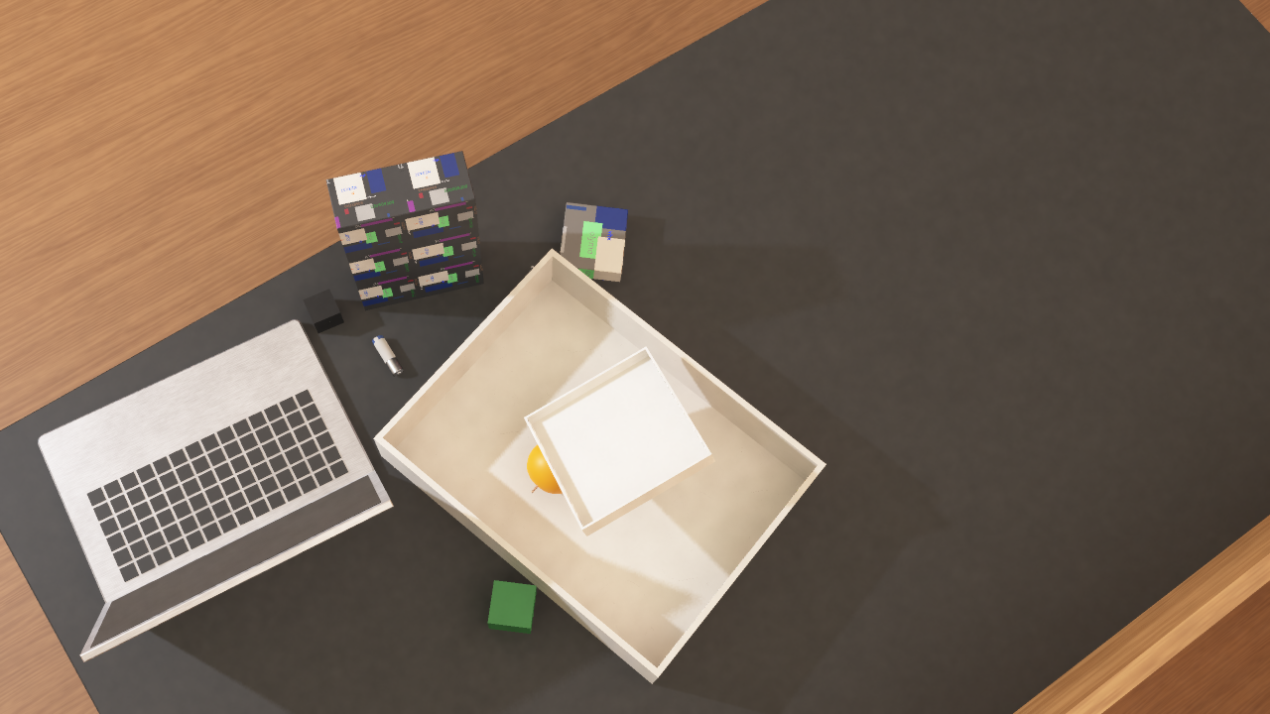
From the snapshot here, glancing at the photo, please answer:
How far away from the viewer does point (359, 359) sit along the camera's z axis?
1.508 metres

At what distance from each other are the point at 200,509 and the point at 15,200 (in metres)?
1.131

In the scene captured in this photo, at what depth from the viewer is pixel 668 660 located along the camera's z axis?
1.346 meters

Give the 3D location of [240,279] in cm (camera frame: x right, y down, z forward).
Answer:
(-69.1, -13.6, 224.8)

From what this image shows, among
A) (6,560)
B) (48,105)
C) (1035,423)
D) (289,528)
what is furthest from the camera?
(48,105)

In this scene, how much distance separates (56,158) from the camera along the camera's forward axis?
2.298 m

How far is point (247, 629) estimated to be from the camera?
1.398m

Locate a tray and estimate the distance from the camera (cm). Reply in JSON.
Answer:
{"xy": [618, 440], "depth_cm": 140.3}

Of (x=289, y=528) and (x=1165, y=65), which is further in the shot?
(x=1165, y=65)

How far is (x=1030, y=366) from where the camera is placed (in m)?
1.567

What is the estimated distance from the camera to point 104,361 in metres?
2.182

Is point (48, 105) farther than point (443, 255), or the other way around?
point (48, 105)

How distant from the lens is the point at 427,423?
4.873 ft

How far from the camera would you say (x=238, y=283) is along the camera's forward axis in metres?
2.245

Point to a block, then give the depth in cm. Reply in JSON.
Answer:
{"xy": [512, 607], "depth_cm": 138.1}

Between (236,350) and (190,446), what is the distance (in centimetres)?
12.3

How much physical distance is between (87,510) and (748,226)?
0.837m

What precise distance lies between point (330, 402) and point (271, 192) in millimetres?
950

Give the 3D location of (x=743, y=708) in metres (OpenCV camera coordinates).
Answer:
(0.119, 0.386, 1.408)
